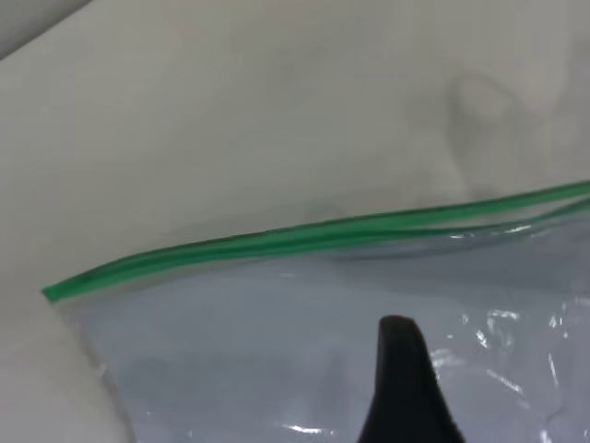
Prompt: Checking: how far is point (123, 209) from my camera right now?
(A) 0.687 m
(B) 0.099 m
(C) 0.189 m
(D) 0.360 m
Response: (D) 0.360 m

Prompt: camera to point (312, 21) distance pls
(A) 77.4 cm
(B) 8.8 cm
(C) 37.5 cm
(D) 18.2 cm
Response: (C) 37.5 cm

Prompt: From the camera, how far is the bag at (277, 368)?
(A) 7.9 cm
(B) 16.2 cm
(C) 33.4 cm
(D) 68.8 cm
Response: (C) 33.4 cm

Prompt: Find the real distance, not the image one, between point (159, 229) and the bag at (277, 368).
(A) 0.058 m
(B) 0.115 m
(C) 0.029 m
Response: (B) 0.115 m

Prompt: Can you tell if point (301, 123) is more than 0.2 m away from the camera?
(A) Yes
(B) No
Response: (A) Yes

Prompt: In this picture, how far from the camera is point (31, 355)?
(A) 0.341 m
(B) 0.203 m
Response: (A) 0.341 m

